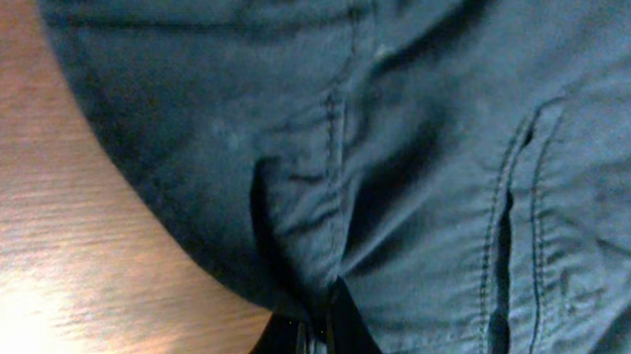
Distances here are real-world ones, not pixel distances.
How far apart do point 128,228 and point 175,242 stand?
12mm

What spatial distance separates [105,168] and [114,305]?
40mm

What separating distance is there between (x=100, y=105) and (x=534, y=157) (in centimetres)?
15.8

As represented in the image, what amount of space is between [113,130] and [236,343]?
7.4 centimetres

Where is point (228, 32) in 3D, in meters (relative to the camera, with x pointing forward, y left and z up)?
(0.088, 0.023, 0.038)

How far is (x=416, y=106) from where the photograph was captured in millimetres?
117

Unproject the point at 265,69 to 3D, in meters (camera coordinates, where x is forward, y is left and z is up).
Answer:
(0.092, 0.014, 0.030)

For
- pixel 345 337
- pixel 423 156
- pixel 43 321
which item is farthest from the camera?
pixel 423 156

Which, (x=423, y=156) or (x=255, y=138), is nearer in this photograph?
(x=255, y=138)

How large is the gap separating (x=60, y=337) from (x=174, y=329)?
2.9cm

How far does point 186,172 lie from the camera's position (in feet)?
0.300

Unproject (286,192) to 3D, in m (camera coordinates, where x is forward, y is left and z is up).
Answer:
(0.101, 0.009, -0.005)

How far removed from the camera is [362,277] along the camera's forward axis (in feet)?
0.395

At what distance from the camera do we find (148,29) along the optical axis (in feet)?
0.270

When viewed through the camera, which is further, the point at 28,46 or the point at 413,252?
the point at 413,252

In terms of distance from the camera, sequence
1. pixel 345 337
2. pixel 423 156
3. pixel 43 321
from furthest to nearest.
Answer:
pixel 423 156
pixel 43 321
pixel 345 337

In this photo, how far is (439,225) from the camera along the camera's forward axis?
127 millimetres

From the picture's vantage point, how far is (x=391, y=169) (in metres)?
0.117

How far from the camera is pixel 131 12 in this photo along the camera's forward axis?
8.0 centimetres

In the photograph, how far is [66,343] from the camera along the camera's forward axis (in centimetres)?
9.2

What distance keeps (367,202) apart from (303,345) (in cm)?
6.2

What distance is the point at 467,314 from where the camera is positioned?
13.7cm

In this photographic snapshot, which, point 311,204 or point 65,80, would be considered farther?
point 311,204
